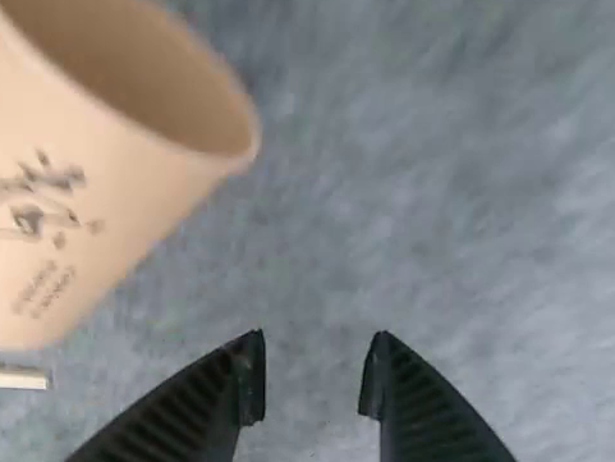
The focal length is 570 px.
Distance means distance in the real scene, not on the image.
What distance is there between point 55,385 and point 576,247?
0.203m

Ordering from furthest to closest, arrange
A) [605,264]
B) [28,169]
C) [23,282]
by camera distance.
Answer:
[605,264]
[23,282]
[28,169]

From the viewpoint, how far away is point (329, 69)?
186 mm

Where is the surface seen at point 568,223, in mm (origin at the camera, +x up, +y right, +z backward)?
(3, 92, -205)

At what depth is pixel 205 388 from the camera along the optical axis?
10.9 centimetres

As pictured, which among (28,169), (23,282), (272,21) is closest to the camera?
(28,169)

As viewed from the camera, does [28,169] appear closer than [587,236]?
Yes

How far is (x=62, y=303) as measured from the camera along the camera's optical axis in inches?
6.13

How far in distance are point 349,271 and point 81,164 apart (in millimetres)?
112

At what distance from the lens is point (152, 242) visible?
0.153 metres

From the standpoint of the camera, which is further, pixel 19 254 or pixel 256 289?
pixel 256 289

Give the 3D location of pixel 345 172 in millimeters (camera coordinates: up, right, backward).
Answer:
(20, 13, -198)

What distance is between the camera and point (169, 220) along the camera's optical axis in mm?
146

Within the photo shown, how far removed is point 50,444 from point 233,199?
0.131m

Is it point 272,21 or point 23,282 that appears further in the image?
point 272,21

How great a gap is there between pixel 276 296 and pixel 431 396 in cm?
11.3

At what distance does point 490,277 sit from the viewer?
211 mm

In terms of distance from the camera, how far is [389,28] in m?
0.182

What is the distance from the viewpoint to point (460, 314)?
0.216 metres

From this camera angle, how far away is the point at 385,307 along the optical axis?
0.215 metres

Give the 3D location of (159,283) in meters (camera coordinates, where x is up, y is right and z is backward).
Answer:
(-0.019, -0.054, -0.210)

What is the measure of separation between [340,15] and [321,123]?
0.108 feet
